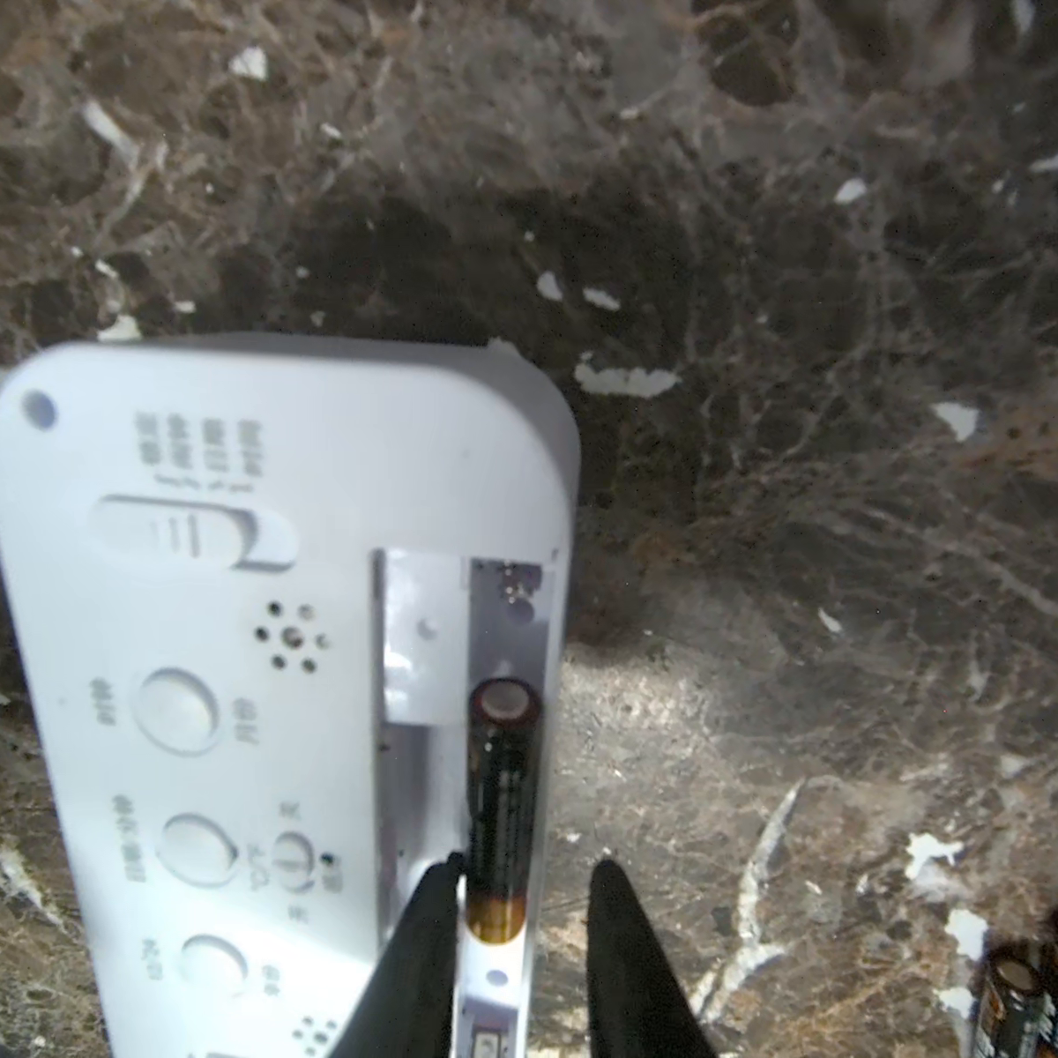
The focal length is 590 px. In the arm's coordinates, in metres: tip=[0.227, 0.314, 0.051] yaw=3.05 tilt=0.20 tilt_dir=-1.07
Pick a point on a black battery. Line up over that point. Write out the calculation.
Black battery: at (502, 788)
Going straight down, the gripper lands at: (521, 882)
Gap right in the picture ≈ -0.002 m
Gap up in the picture ≈ 0.023 m
Picture right, in the arm's axes = (cos(yaw), sin(yaw)) = (cos(3.05), sin(3.05)) = (-0.996, 0.091)
Picture up, in the arm's axes = (-sin(yaw), cos(yaw)) = (-0.091, -0.996)
Move = gap right · picture right + gap up · picture up = -0.002 · (-0.996, 0.091) + 0.023 · (-0.091, -0.996) = (0.000, -0.023) m
Target = tip + move = (0.227, 0.314) + (0.000, -0.023) = (0.227, 0.291) m
Length of the move = √(0.000² + (-0.023)²) = 0.023 m
Lined up already (within 0.02 m)? 0.023 ≥ 0.02, so no
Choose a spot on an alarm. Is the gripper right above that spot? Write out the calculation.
Alarm: at (229, 640)
Going straight down, the gripper lands at: (521, 882)
Gap right in the picture ≈ -0.037 m
Gap up in the picture ≈ 0.042 m
Picture right, in the arm's axes = (cos(yaw), sin(yaw)) = (cos(3.05), sin(3.05)) = (-0.996, 0.091)
Picture up, in the arm's axes = (-sin(yaw), cos(yaw)) = (-0.091, -0.996)
Move = gap right · picture right + gap up · picture up = -0.037 · (-0.996, 0.091) + 0.042 · (-0.091, -0.996) = (0.033, -0.045) m
Target = tip + move = (0.227, 0.314) + (0.033, -0.045) = (0.260, 0.269) m
Length of the move = √(0.033² + (-0.045)²) = 0.056 m
Lined up (within 0.02 m)? 0.056 ≥ 0.02, so no
